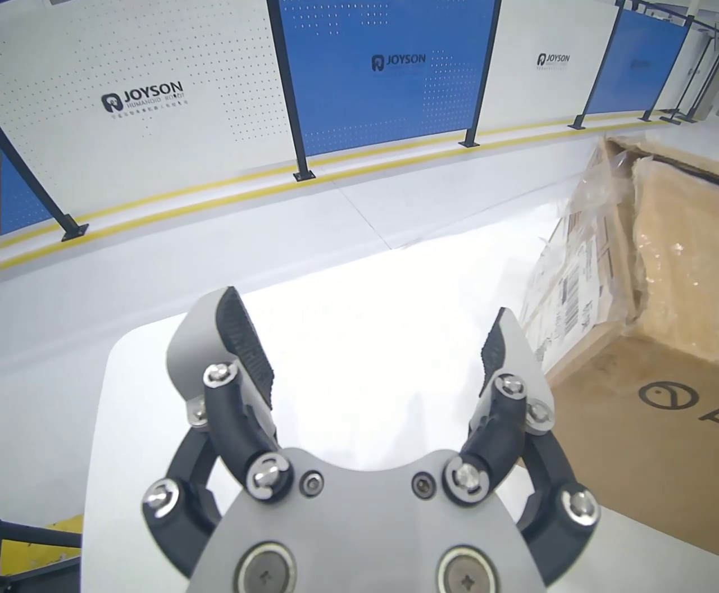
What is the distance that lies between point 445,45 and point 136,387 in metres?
2.359

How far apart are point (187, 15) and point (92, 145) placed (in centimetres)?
84.7

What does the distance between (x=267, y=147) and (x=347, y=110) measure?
587 millimetres

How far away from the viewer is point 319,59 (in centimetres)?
150.4

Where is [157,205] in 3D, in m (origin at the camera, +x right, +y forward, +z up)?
(-1.345, 1.672, 0.590)

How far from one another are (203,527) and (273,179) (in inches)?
82.68

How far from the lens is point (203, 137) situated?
5.093 feet

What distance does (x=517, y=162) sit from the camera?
1.988 meters

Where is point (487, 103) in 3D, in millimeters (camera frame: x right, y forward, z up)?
(971, 2065, 1538)

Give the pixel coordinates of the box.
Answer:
(646, 315)

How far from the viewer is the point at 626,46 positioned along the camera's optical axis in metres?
2.038

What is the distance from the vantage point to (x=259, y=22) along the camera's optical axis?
128.3 cm

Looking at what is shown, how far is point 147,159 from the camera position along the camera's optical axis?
4.970ft

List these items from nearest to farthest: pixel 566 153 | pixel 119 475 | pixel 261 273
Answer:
pixel 119 475, pixel 261 273, pixel 566 153

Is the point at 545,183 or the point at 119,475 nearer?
the point at 119,475

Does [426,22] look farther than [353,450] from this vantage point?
Yes

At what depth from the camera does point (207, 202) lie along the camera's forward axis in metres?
1.689

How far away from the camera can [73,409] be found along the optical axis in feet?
2.755
